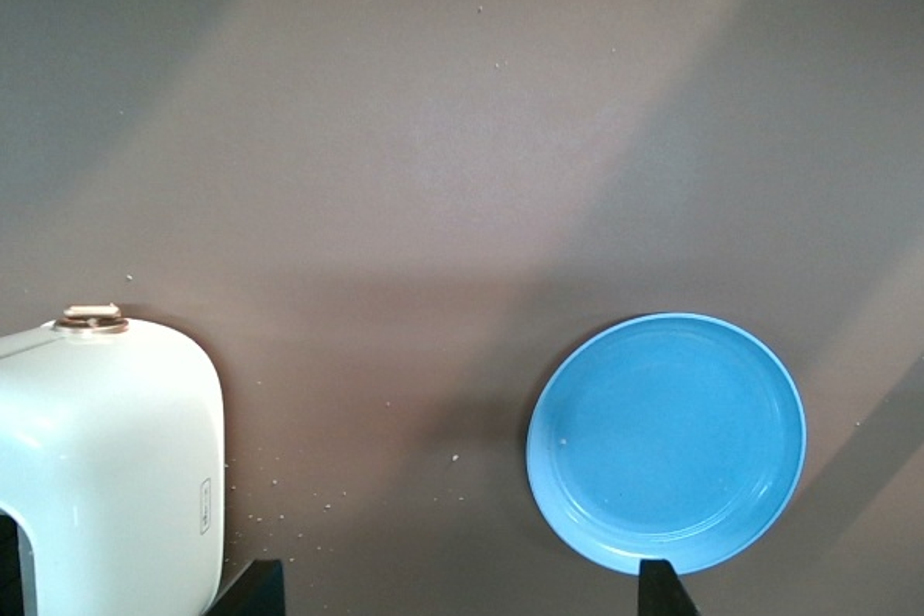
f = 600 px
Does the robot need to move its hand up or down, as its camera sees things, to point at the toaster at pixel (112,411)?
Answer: up
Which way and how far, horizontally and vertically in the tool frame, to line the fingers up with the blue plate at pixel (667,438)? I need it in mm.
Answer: 133 right, 32 down
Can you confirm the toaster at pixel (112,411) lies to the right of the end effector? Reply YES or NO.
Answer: NO
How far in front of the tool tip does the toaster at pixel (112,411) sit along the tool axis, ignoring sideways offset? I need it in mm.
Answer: 141
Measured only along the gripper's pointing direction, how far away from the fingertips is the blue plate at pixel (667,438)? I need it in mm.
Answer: 279
